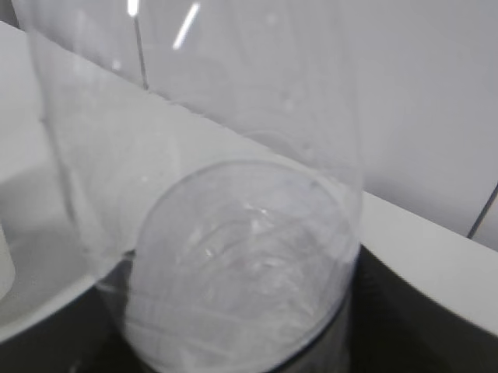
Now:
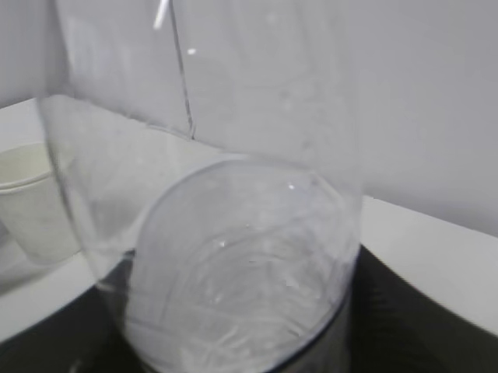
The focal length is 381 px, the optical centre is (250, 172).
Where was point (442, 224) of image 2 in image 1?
[382, 203]
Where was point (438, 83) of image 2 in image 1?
[398, 69]
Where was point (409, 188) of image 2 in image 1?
[357, 165]
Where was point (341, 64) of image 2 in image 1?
[306, 33]
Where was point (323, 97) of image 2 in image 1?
[284, 65]
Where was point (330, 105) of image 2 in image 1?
[291, 74]
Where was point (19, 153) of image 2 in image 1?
out of view
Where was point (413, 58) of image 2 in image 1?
[377, 40]
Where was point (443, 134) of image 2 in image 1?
[395, 119]
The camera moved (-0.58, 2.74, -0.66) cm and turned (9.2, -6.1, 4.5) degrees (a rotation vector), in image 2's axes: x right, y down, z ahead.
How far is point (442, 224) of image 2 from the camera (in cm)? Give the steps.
In image 1: (382, 203)
Lens distortion: small
Corrected for the turn = (382, 203) rotated by (-9.2, 6.1, -4.5) degrees = (438, 256)
Disparity in y = 256 - 224 = 32 px
Pixels from centre = 256 - 172 = 84 px
Depth = (focal length * move down - pixels from centre * move ahead) / disparity = (381 * 2.74 - 84 * (-0.66)) / 32 = (1043.94 - (-55.44)) / 32 = 1099.38 / 32 = 34.4 cm
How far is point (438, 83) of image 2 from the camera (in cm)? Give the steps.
In image 1: (398, 69)
Lens distortion: small
Corrected for the turn = (398, 69) rotated by (-9.2, 6.1, -4.5) degrees = (435, 116)
Disparity in y = 116 - 83 = 33 px
Pixels from centre = 116 - 172 = -56 px
Depth = (focal length * move down - pixels from centre * move ahead) / disparity = (381 * 2.74 - (-56) * (-0.66)) / 33 = (1043.94 - 36.96) / 33 = 1006.98 / 33 = 30.5 cm
